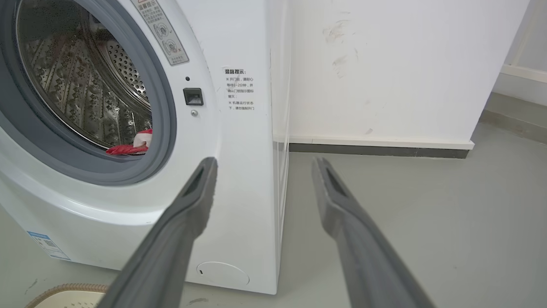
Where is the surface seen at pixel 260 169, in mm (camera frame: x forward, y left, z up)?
(328, 19, -20)

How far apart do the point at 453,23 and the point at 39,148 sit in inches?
41.44

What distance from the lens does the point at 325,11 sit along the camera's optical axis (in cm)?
72.3

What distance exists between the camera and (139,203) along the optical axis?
17.15 inches

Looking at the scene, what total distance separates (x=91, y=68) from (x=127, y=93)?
114 millimetres

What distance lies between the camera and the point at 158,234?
7.1 centimetres

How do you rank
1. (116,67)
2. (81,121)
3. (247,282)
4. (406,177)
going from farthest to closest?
1. (406,177)
2. (116,67)
3. (81,121)
4. (247,282)

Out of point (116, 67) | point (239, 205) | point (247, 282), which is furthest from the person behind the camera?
point (116, 67)

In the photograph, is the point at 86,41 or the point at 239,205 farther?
the point at 86,41

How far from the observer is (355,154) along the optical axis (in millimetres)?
1004

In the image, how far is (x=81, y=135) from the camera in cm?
47.7

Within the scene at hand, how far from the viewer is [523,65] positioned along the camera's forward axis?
1.127 meters

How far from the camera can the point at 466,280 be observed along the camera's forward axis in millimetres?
582

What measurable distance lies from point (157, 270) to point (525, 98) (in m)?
1.716

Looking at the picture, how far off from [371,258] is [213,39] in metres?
0.238

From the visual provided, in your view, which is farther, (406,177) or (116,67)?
(406,177)

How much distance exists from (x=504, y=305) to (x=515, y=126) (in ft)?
3.008

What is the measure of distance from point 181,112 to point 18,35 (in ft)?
1.131

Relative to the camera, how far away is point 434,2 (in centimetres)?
67.5

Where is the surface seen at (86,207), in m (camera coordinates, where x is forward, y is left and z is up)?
(0.455, 0.375, -0.107)

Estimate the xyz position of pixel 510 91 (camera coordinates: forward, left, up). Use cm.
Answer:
(121.4, -119.8, 31.7)

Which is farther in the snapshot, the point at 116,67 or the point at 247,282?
the point at 116,67

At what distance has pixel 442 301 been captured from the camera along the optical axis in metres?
0.546
